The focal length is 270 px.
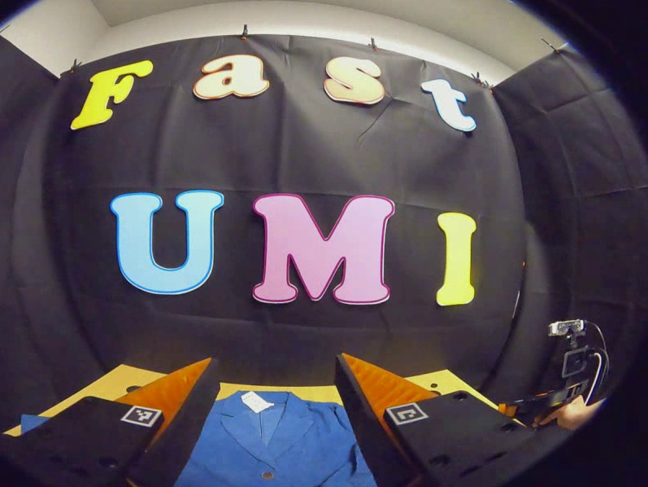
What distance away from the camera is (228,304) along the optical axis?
0.616 metres

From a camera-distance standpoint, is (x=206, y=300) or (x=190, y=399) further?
(x=206, y=300)

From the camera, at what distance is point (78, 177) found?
1.629 ft

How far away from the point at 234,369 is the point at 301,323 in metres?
0.256

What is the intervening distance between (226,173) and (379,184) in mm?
396

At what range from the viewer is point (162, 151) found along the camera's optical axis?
556 mm

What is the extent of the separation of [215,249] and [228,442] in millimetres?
540

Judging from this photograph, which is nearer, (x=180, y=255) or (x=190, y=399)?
(x=190, y=399)

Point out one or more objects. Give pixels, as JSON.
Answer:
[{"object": "blue garment", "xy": [275, 454]}]

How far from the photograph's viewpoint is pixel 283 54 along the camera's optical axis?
604 millimetres

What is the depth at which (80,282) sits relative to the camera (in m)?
0.519

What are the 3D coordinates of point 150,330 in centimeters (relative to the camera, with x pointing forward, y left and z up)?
(58.0, 48.0, -28.3)

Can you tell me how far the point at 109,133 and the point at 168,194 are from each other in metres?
0.332

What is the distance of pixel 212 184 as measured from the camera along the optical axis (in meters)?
0.591

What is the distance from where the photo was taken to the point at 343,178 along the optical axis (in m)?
0.649

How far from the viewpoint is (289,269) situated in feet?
2.091

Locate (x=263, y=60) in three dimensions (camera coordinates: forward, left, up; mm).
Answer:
(593, 149, 635)
